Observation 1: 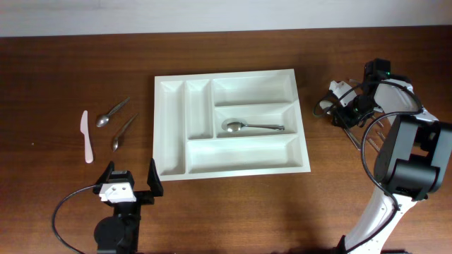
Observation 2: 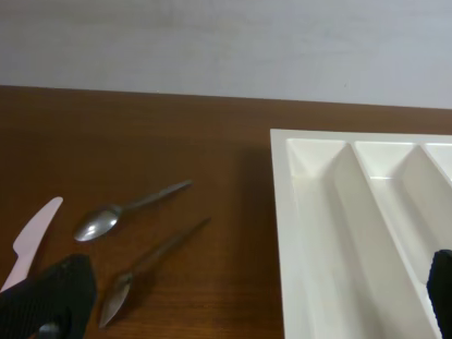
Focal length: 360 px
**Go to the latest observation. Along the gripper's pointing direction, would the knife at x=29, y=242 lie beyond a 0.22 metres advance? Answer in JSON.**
{"result": false}

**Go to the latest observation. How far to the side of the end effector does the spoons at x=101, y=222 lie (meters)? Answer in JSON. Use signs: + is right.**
{"right_m": -0.151}

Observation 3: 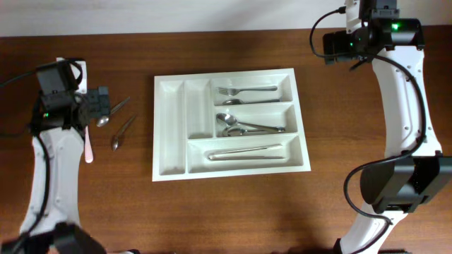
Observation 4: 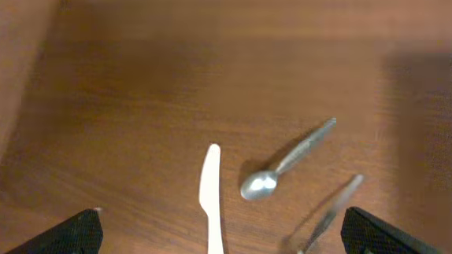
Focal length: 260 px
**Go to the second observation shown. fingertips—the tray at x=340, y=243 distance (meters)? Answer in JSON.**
{"result_m": 0.267}

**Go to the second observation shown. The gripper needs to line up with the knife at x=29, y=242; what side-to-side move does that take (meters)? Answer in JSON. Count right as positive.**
{"right_m": -0.211}

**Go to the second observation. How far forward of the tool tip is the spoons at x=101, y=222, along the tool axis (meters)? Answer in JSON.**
{"result_m": 0.190}

